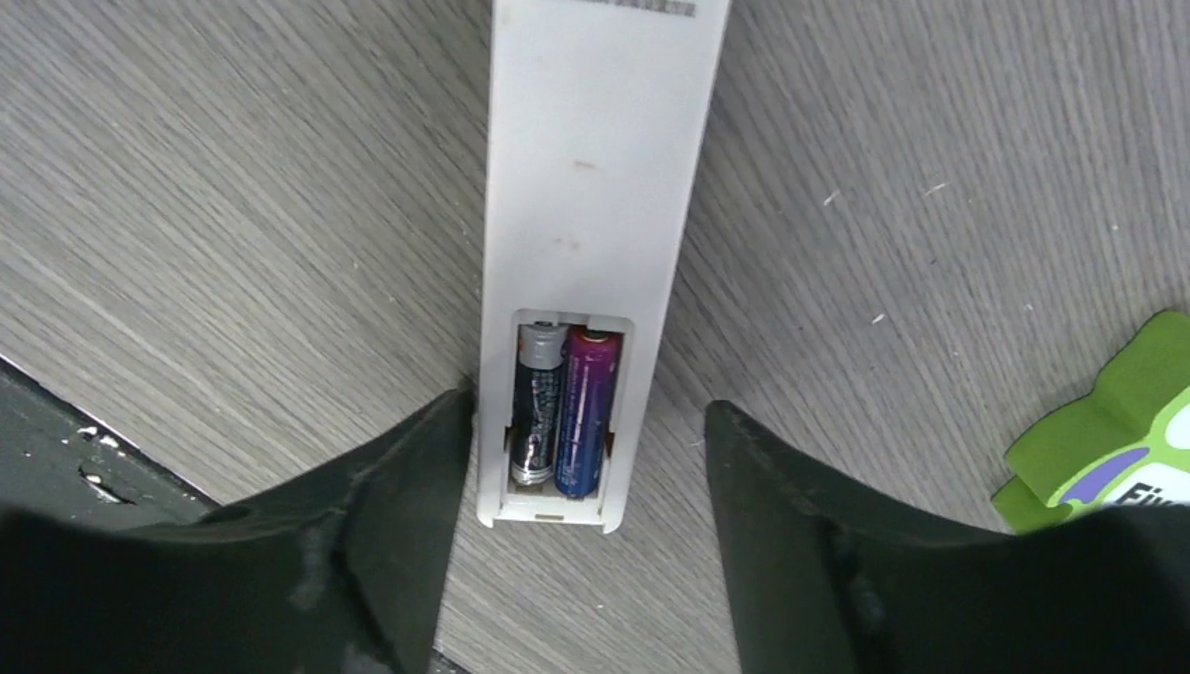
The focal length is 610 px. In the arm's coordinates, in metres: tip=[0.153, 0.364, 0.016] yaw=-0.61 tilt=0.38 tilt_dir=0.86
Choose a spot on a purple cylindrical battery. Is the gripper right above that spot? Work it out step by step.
Purple cylindrical battery: at (592, 347)
Where the gripper would land: (585, 407)
Error right in the picture ≈ 0.001 m
Error up in the picture ≈ 0.028 m
Picture right, in the arm's axes = (cos(yaw), sin(yaw)) = (cos(-0.61), sin(-0.61)) = (0.820, -0.573)
Picture up, in the arm's axes = (-sin(yaw), cos(yaw)) = (0.573, 0.820)
Move = error right * picture right + error up * picture up = 0.001 * (0.820, -0.573) + 0.028 * (0.573, 0.820) = (0.017, 0.022) m
Goal = tip + move = (0.153, 0.364) + (0.017, 0.022) = (0.170, 0.386) m
Length of the move = sqrt(0.017^2 + 0.022^2) = 0.028 m
Lined up (within 0.02 m)? 0.028 >= 0.02, so no
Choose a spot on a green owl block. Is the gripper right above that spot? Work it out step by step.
Green owl block: at (1100, 455)
Where the gripper would land: (585, 407)
Error right in the picture ≈ 0.127 m
Error up in the picture ≈ -0.009 m
Picture right, in the arm's axes = (cos(yaw), sin(yaw)) = (cos(-0.61), sin(-0.61)) = (0.820, -0.573)
Picture up, in the arm's axes = (-sin(yaw), cos(yaw)) = (0.573, 0.820)
Move = error right * picture right + error up * picture up = 0.127 * (0.820, -0.573) + (-0.009) * (0.573, 0.820) = (0.099, -0.080) m
Goal = tip + move = (0.153, 0.364) + (0.099, -0.080) = (0.252, 0.284) m
Length of the move = sqrt(0.099^2 + (-0.080)^2) = 0.127 m
Lined up (within 0.02 m)? 0.127 >= 0.02, so no
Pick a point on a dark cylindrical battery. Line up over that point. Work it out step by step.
Dark cylindrical battery: at (543, 337)
Where the gripper would land: (585, 407)
Error right in the picture ≈ -0.008 m
Error up in the picture ≈ 0.031 m
Picture right, in the arm's axes = (cos(yaw), sin(yaw)) = (cos(-0.61), sin(-0.61)) = (0.820, -0.573)
Picture up, in the arm's axes = (-sin(yaw), cos(yaw)) = (0.573, 0.820)
Move = error right * picture right + error up * picture up = -0.008 * (0.820, -0.573) + 0.031 * (0.573, 0.820) = (0.011, 0.030) m
Goal = tip + move = (0.153, 0.364) + (0.011, 0.030) = (0.164, 0.394) m
Length of the move = sqrt(0.011^2 + 0.030^2) = 0.032 m
Already lined up (within 0.02 m)? 0.032 >= 0.02, so no
